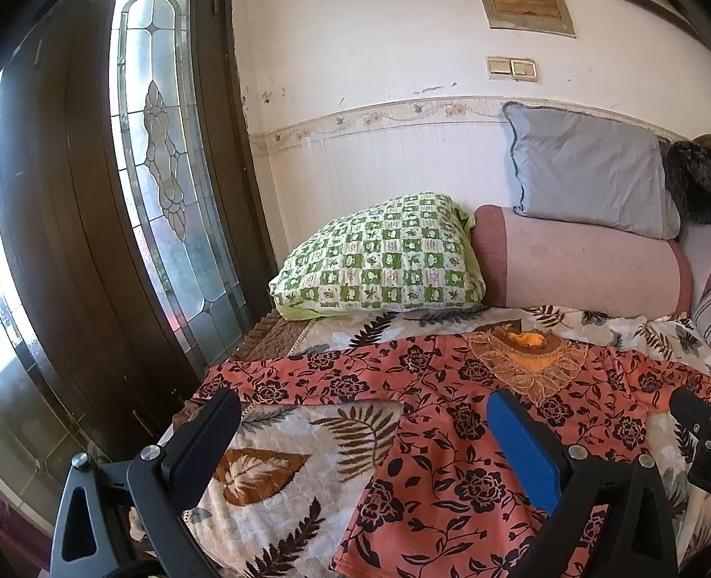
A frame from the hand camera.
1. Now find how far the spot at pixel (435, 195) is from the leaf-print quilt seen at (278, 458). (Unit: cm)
79.3 cm.
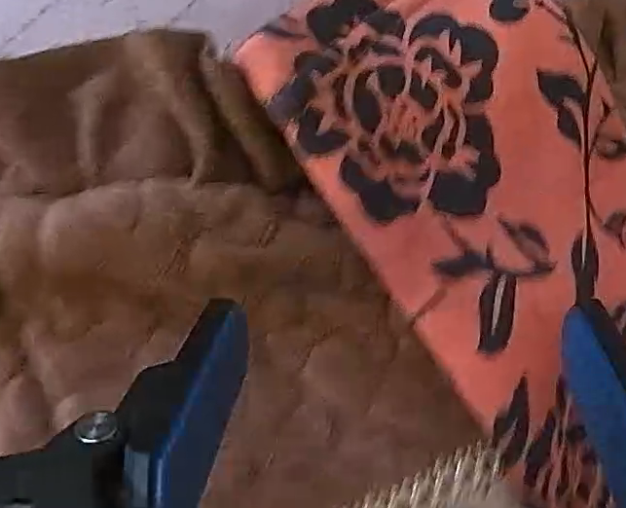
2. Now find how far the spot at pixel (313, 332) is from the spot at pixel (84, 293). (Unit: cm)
5.8 cm.
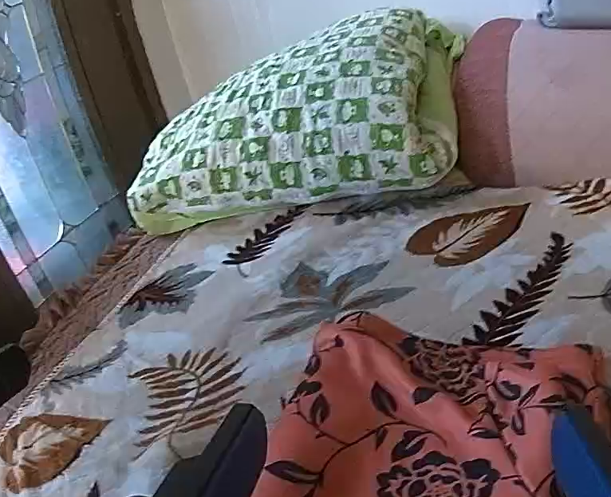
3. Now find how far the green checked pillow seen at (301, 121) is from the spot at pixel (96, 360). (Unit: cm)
41.3 cm.
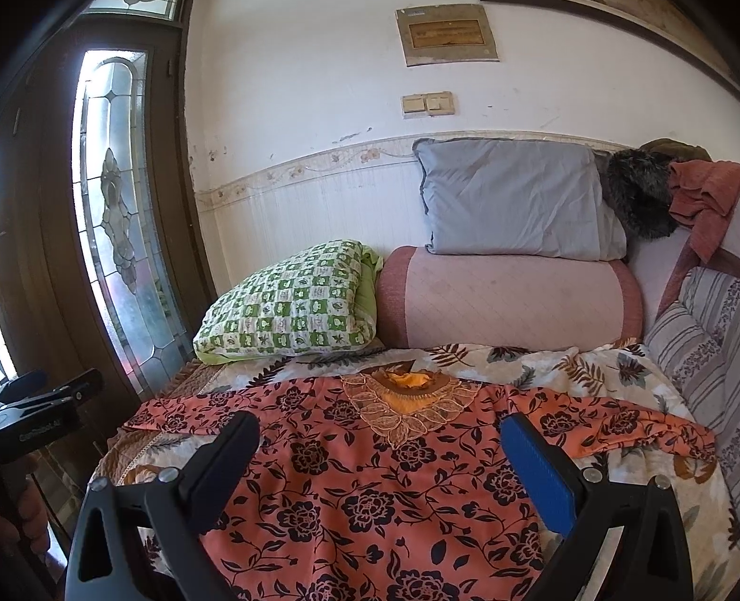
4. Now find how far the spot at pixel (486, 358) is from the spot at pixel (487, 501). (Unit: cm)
39.1 cm.
